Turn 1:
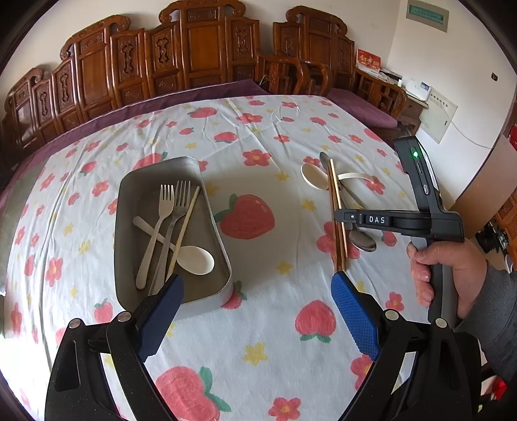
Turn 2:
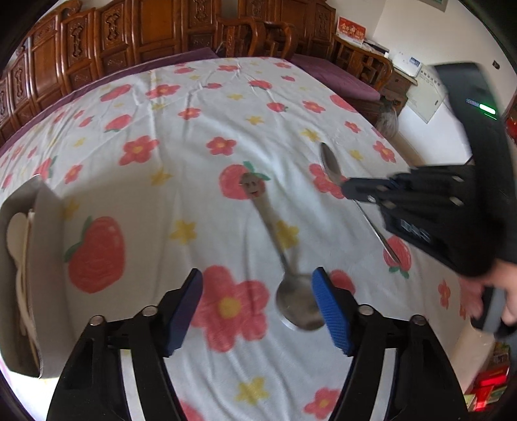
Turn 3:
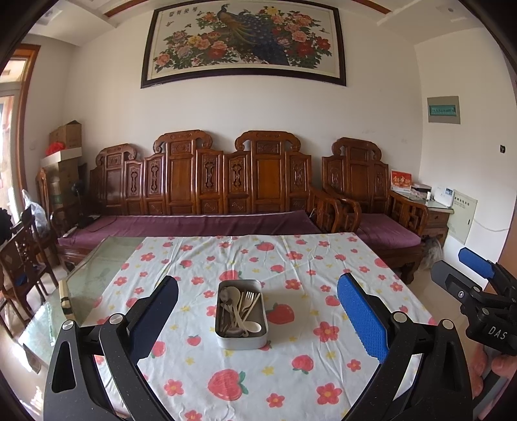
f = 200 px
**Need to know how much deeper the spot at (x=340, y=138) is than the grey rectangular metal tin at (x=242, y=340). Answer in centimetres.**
113.7 cm

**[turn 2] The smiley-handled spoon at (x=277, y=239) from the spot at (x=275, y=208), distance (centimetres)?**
3.2 cm

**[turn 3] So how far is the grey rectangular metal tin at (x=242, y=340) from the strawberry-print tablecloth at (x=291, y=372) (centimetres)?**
13.3 cm

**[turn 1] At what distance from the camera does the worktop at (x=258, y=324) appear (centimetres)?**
19.6 cm

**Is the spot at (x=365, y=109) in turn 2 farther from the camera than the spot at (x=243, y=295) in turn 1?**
yes

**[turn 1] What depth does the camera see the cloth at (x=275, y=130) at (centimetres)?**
43.7 cm

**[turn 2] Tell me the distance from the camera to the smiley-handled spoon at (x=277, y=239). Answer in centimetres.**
17.8 cm

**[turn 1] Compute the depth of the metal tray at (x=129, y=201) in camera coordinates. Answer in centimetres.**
24.9 cm

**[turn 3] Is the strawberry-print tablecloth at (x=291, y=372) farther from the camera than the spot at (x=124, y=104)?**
no

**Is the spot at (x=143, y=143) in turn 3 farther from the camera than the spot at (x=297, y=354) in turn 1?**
yes

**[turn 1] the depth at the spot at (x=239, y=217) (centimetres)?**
27.9 cm

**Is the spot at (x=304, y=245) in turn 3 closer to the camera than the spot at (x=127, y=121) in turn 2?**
no

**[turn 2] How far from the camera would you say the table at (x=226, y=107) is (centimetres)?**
27.3 cm

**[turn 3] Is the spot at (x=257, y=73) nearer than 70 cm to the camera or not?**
no

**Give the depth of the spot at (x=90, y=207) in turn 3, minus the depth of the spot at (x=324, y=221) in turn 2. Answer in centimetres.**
123.5 cm

